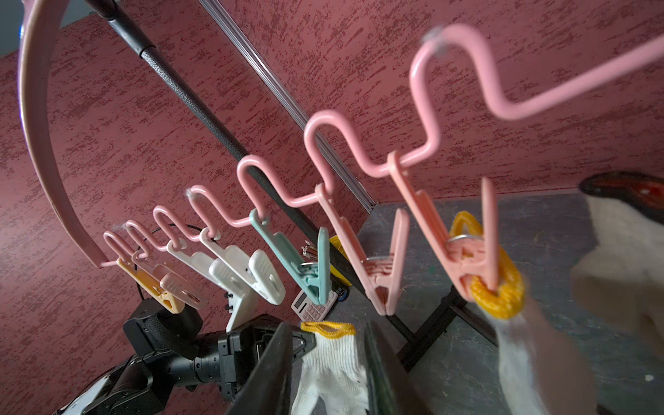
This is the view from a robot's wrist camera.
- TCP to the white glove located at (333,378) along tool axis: 10.4 cm
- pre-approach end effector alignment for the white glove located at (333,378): right 0.5 cm / down 22.0 cm
